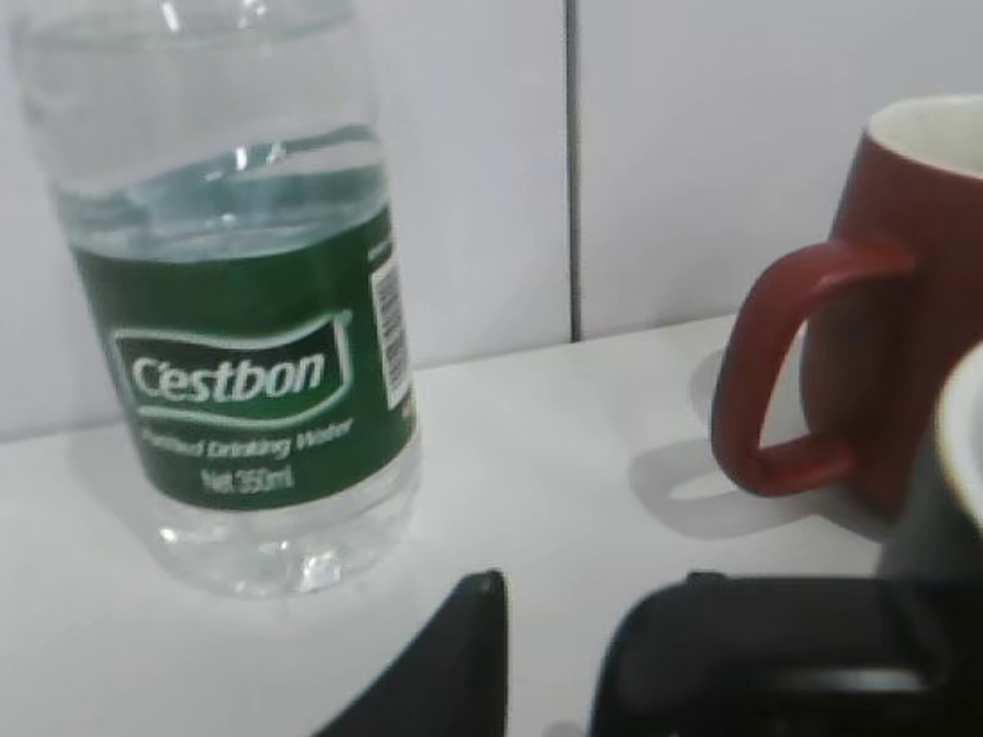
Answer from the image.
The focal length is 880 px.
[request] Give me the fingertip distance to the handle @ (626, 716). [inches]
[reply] Roughly 1.4 in.
